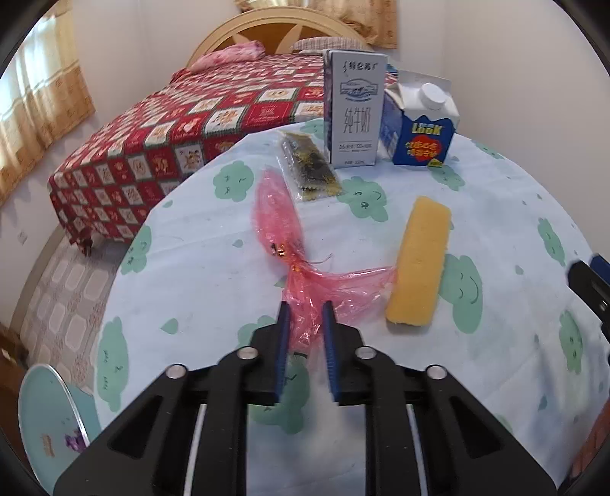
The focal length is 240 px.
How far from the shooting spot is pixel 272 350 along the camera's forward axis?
8.0 cm

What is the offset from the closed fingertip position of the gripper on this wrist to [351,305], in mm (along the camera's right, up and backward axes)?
(28, 2, -6)

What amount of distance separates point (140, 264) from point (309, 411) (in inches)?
6.95

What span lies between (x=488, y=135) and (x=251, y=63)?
173.6 cm

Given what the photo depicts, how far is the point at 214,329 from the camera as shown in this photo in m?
0.138

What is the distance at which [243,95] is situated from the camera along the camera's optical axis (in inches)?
18.91

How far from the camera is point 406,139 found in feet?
0.742

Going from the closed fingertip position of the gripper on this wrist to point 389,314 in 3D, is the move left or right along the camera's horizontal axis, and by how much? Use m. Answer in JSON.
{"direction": "right", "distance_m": 0.050}

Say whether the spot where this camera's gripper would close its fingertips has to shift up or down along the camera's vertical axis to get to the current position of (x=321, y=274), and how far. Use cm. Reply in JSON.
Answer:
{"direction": "up", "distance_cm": 2.0}

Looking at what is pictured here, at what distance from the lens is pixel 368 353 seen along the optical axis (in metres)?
0.075

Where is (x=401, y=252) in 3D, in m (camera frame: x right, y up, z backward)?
(0.062, -0.001, -0.143)

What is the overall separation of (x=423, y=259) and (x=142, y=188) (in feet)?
2.445

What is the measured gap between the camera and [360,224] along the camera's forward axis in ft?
0.628

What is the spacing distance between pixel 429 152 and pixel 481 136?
163.4cm

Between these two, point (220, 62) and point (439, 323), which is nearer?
point (439, 323)

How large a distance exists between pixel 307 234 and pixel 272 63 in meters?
1.533

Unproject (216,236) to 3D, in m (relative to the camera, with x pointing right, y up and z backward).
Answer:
(-0.074, 0.012, -0.186)

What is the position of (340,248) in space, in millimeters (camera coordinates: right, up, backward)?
(26, 2, -178)

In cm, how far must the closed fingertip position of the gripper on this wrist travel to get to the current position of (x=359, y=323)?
3.7

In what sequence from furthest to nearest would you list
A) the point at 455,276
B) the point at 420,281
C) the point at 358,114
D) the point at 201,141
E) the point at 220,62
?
the point at 220,62, the point at 201,141, the point at 358,114, the point at 455,276, the point at 420,281

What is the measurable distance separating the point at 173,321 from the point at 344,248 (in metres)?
0.137

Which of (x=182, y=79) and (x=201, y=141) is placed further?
(x=182, y=79)

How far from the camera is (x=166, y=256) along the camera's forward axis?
173mm

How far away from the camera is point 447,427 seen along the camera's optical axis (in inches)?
1.56

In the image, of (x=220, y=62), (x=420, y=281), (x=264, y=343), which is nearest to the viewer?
(x=264, y=343)

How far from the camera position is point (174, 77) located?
146.5 cm

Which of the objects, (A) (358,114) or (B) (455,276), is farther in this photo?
(A) (358,114)
